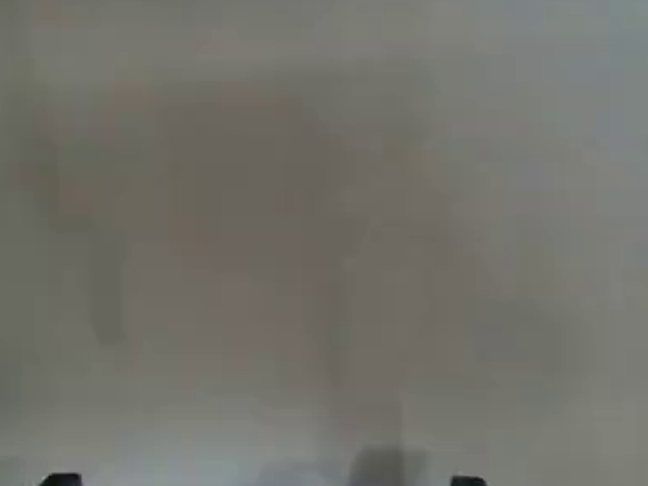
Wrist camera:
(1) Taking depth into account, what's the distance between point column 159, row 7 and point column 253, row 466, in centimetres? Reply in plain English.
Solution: The distance from point column 159, row 7 to point column 253, row 466 is 12.0 cm.
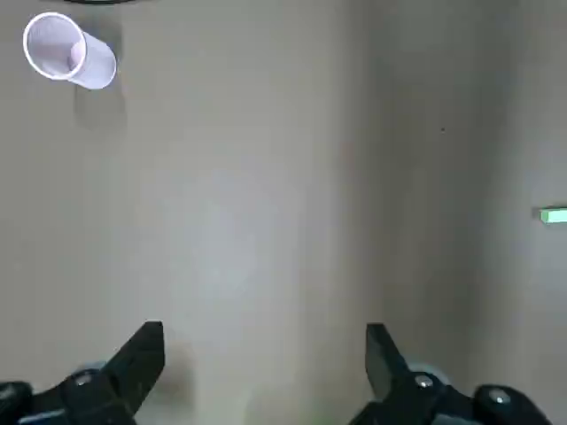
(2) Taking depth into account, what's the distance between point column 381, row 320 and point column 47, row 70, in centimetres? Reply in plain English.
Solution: The distance from point column 381, row 320 to point column 47, row 70 is 70.5 cm.
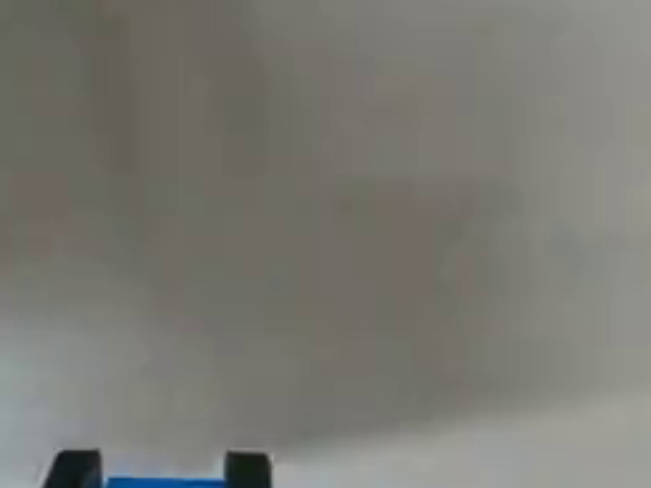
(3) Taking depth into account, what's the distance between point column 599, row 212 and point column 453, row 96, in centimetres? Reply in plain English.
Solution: The distance from point column 599, row 212 to point column 453, row 96 is 4.5 cm.
